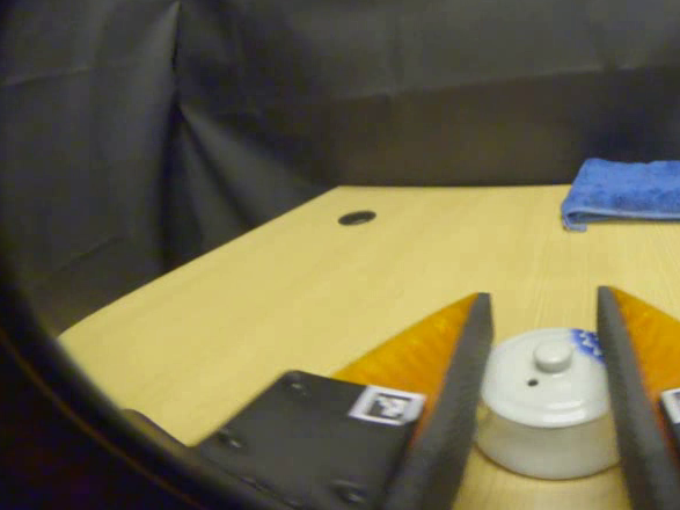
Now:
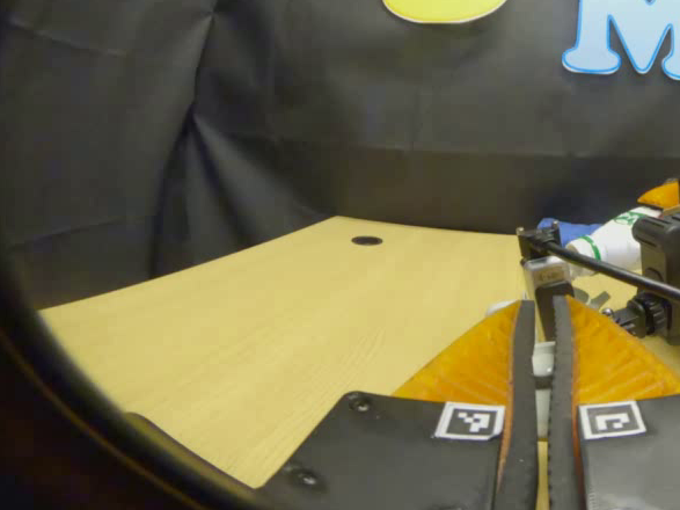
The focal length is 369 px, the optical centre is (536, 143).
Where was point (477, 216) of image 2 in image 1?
[503, 164]
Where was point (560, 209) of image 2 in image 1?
[616, 145]
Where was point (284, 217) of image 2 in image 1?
[285, 199]
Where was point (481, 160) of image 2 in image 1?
[492, 94]
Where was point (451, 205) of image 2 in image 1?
[465, 158]
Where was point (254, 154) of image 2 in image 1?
[240, 134]
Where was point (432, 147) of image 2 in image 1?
[427, 86]
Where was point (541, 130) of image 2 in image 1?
[567, 42]
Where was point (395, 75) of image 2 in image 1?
[368, 6]
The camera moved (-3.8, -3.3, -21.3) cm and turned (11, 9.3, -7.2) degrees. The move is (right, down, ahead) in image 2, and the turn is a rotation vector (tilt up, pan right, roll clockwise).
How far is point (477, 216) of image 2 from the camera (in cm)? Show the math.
Same point in image 1: (503, 164)
Lens distortion: too large to triangulate
Estimated depth: about 78.0 cm
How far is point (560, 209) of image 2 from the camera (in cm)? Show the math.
Same point in image 1: (616, 145)
Lens distortion: too large to triangulate
Estimated depth: about 78.3 cm
